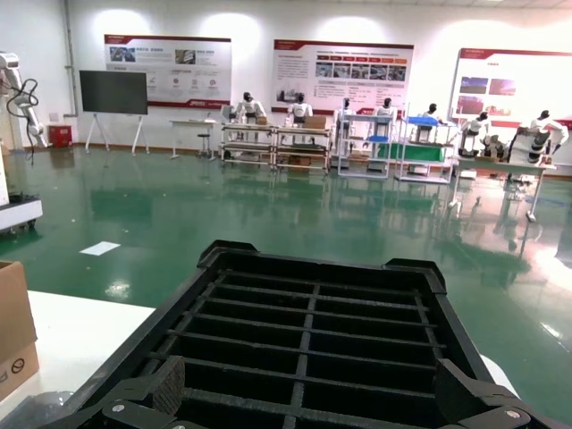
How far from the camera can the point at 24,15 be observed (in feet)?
17.263

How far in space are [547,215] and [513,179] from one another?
1578mm

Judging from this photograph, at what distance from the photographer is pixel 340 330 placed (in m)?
0.421

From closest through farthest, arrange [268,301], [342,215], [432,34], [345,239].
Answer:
[268,301] < [345,239] < [342,215] < [432,34]

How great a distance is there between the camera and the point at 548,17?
203.39 inches

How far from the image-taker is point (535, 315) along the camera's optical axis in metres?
2.057

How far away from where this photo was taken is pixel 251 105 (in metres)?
5.730

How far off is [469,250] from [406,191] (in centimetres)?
200.4

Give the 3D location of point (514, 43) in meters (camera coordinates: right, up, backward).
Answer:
(3.457, 2.650, -5.286)

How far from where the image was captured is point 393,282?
0.501 m

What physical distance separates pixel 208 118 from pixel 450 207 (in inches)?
164.46

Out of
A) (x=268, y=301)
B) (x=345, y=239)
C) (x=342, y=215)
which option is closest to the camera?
(x=268, y=301)

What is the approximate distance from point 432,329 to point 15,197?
3347 mm

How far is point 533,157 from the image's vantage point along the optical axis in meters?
3.952

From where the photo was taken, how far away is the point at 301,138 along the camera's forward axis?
5710mm

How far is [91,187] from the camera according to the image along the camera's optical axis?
4.160 meters

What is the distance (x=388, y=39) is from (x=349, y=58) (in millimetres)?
656

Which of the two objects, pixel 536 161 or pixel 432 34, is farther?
pixel 432 34

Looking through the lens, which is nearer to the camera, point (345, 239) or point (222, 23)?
point (345, 239)

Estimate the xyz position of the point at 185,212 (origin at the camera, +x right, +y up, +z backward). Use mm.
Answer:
(-1031, 46, -3529)

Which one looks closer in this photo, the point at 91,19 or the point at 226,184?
the point at 226,184

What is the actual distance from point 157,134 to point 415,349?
653.6cm

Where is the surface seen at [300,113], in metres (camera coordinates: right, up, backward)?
(0.205, 1.641, -5.587)
